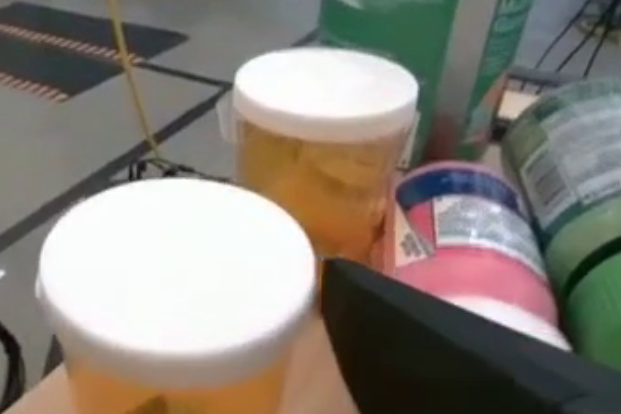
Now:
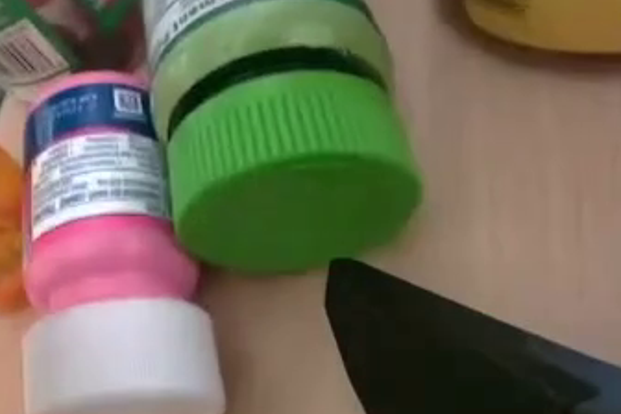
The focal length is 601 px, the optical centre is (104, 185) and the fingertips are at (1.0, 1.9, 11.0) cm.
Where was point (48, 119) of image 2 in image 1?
[455, 180]
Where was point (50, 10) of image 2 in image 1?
[443, 120]
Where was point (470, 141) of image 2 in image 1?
out of view
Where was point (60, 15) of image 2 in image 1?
[443, 128]
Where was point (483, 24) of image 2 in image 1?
out of view
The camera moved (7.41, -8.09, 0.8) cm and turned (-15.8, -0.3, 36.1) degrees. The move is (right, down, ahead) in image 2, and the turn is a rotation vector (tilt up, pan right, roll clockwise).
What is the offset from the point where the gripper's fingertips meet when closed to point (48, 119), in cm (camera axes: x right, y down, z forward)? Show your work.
In image 1: (455, 180)
Lens distortion: small
Corrected for the turn = (455, 180) rotated by (15.8, 0.3, -36.1) degrees = (361, -213)
Shift in y = -213 - 119 = -332 px
Pixels from centre = -213 - 185 = -398 px
Depth = (focal length · move down - pixels from centre · move ahead) / shift = (601 · (-8.09) - (-398) · 0.8) / (-332) = (-4862.09 - (-318.4)) / (-332) = -4543.69 / (-332) = 13.7 cm
Right of the camera = (x - centre x) · depth / focal length = (48 - 104) · 13.7 / 601 = -1.3 cm
Down from the camera = (y - centre y) · depth / focal length = (119 - 185) · 13.7 / 601 = -1.5 cm
From the fingertips = (right, down, depth) - fingertips = (-1.3, -1.5, 13.7) - (1.0, 1.9, 11.0) = (-2.3, -3.4, 2.7) cm
Between the fingers? no
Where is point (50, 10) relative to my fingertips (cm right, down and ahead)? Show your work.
In image 1: (443, 120)
Lens distortion: small
Corrected for the turn = (443, 120) rotated by (15.8, 0.3, -36.1) degrees = (317, -268)
Shift in y = -268 - 10 = -278 px
Pixels from centre = -268 - 185 = -453 px
Depth = (focal length · move down - pixels from centre · move ahead) / shift = (601 · (-8.09) - (-453) · 0.8) / (-278) = (-4862.09 - (-362.4)) / (-278) = -4499.69 / (-278) = 16.2 cm
Right of the camera = (x - centre x) · depth / focal length = (50 - 104) · 16.2 / 601 = -1.5 cm
Down from the camera = (y - centre y) · depth / focal length = (10 - 185) · 16.2 / 601 = -4.7 cm
From the fingertips = (right, down, depth) - fingertips = (-1.5, -4.7, 16.2) - (1.0, 1.9, 11.0) = (-2.5, -6.6, 5.2) cm
Between the fingers? no
